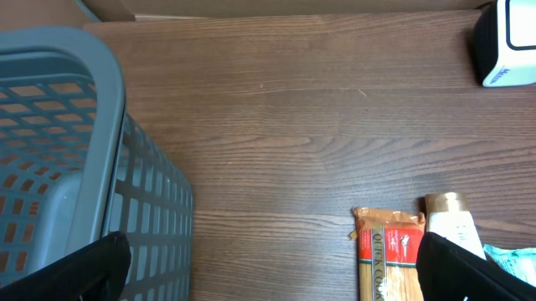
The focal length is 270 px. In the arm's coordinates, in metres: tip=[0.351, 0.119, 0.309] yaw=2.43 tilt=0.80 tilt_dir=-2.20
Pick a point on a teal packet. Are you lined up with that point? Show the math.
Teal packet: at (516, 260)
Going straight down, the gripper lands at: (286, 248)
Error right in the image: about 0.284 m
Error up in the image: about -0.014 m
Image right, in the arm's axes = (cos(yaw), sin(yaw)) = (cos(2.43), sin(2.43)) = (-0.757, 0.653)
Image up, in the arm's axes = (-sin(yaw), cos(yaw)) = (-0.653, -0.757)
Move = error right * image right + error up * image up = 0.284 * (-0.757, 0.653) + (-0.014) * (-0.653, -0.757) = (-0.206, 0.196) m
Goal = tip + move = (0.351, 0.119) + (-0.206, 0.196) = (0.145, 0.315) m
Distance to move = sqrt((-0.206)^2 + 0.196^2) = 0.284 m
Lined up (within 0.02 m)? 0.284 >= 0.02, so no
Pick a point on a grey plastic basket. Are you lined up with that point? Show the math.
Grey plastic basket: at (92, 181)
Going straight down, the gripper lands at: (286, 248)
Error right in the image: about -0.100 m
Error up in the image: about 0.034 m
Image right, in the arm's axes = (cos(yaw), sin(yaw)) = (cos(2.43), sin(2.43)) = (-0.757, 0.653)
Image up, in the arm's axes = (-sin(yaw), cos(yaw)) = (-0.653, -0.757)
Move = error right * image right + error up * image up = -0.100 * (-0.757, 0.653) + 0.034 * (-0.653, -0.757) = (0.053, -0.091) m
Goal = tip + move = (0.351, 0.119) + (0.053, -0.091) = (0.404, 0.028) m
Distance to move = sqrt(0.053^2 + (-0.091)^2) = 0.105 m
Lined up (within 0.02 m)? 0.105 >= 0.02, so no
